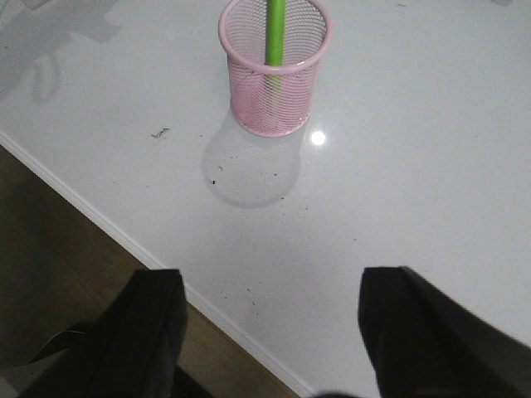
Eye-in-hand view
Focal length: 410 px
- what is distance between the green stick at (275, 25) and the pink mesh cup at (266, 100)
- Between the green stick at (275, 25) and the pink mesh cup at (266, 100), the distance is 0.06 m.
